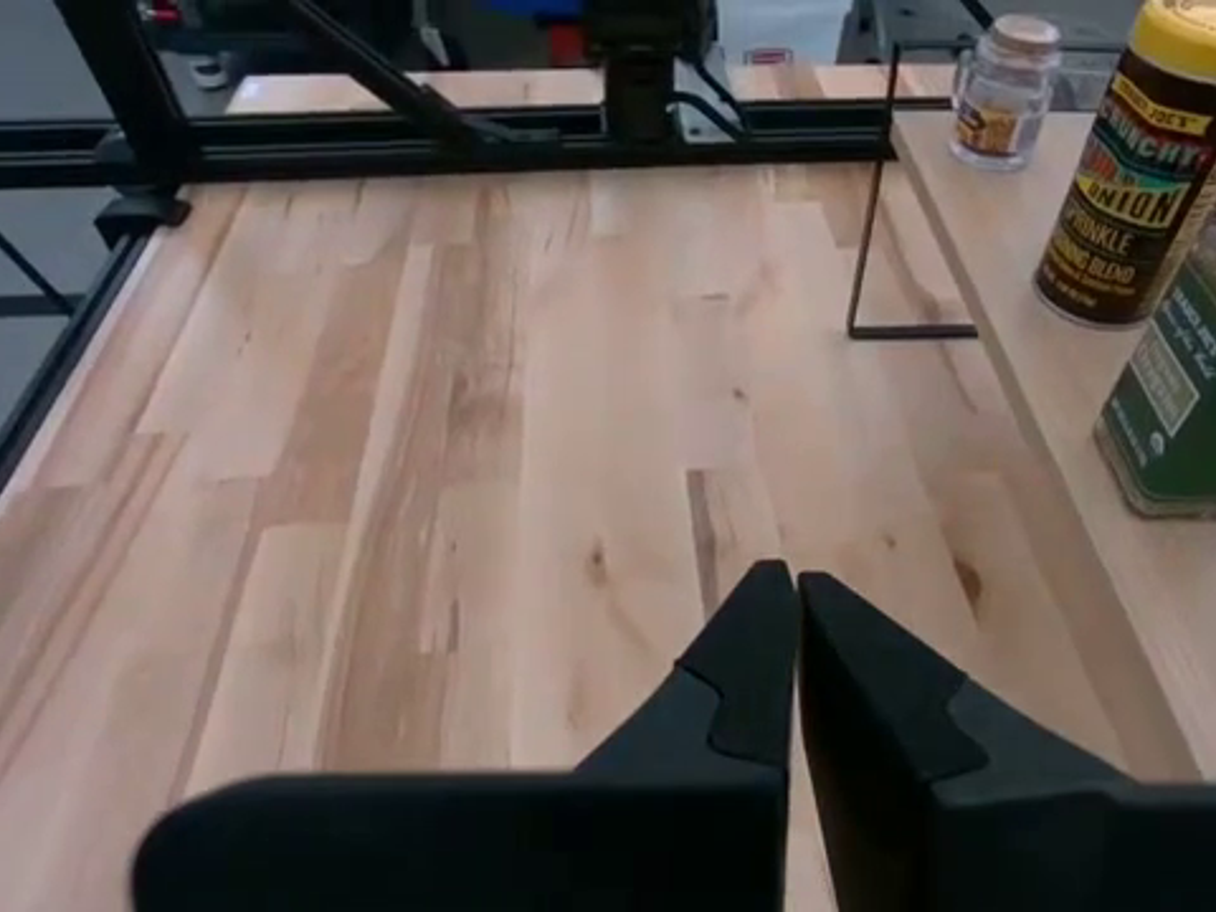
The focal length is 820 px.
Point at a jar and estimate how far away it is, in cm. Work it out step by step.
Pixel: (1009, 64)
Edge pixels: (956, 81), (1050, 101)
Size in pixels = √((1050 − 956)² + (101 − 81)²) = 96 px
Actual size ≈ 4.5 cm
Depth = focal length × actual size ÷ size in pixels = 820 × 4.5 ÷ 96 = 38.4 cm
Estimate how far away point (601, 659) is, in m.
0.381
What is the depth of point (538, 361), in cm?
51.6
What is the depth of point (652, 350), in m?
0.525
